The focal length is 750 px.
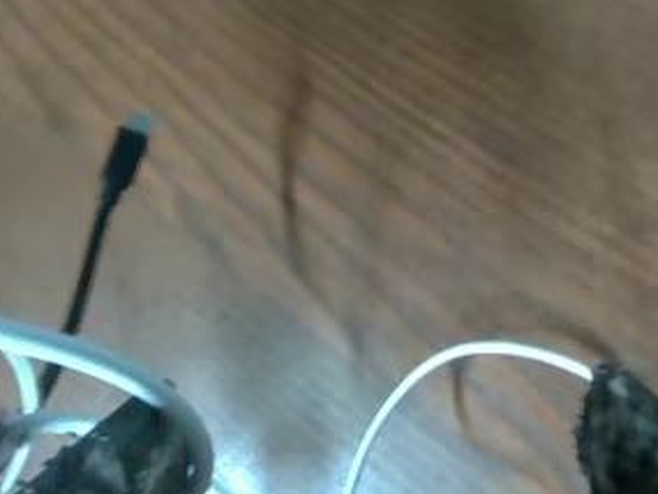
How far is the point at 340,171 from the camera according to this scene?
0.288m

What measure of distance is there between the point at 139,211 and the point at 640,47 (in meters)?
0.206

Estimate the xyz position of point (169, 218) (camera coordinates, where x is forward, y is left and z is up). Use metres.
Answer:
(0.310, 0.065, 0.012)

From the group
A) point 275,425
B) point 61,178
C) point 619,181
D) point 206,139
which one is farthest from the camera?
point 61,178

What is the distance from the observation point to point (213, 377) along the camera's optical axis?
0.295 m

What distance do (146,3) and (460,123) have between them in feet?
0.502

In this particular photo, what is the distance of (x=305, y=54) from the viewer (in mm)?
299

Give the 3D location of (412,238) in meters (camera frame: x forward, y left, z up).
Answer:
(0.276, -0.031, 0.003)

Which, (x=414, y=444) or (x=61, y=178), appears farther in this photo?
(x=61, y=178)

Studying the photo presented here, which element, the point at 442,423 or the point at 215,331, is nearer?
the point at 442,423

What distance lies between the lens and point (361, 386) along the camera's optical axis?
276mm

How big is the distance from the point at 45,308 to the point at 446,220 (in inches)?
6.85

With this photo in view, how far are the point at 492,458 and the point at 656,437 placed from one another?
18.0cm

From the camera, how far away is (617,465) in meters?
0.097

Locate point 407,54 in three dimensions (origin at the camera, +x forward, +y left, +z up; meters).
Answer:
(0.285, -0.031, 0.075)

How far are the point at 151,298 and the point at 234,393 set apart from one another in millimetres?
52

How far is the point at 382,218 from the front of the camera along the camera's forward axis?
0.920 ft

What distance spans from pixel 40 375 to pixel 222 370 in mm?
83

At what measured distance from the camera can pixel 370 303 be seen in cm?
27.8

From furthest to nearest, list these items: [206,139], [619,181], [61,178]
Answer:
[61,178]
[206,139]
[619,181]

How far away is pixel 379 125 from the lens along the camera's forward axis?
0.285m

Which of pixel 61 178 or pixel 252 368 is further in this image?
pixel 61 178

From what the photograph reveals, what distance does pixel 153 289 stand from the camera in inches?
12.13
